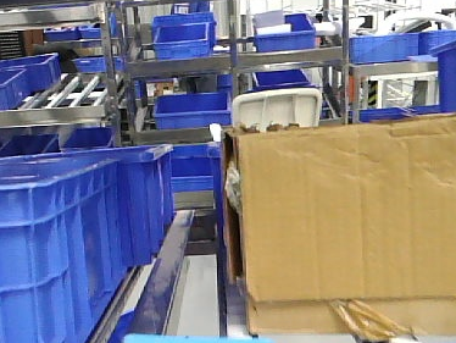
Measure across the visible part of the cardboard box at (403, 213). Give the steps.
Actual span ≈ 18.3 cm
Edge pixels: (403, 121), (404, 332)
Span in pixels = sqrt((404 - 403)^2 + (332 - 121)^2) = 211 px
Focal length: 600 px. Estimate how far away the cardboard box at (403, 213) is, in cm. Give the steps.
Distance = focal length * actual span / span in pixels = 600 * 18.3 / 211 = 52.0 cm
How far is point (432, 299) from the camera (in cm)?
52.2
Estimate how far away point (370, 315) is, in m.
0.531
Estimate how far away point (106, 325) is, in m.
0.662
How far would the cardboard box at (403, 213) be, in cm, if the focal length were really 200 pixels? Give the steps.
Distance = focal length * actual span / span in pixels = 200 * 18.3 / 211 = 17.3 cm
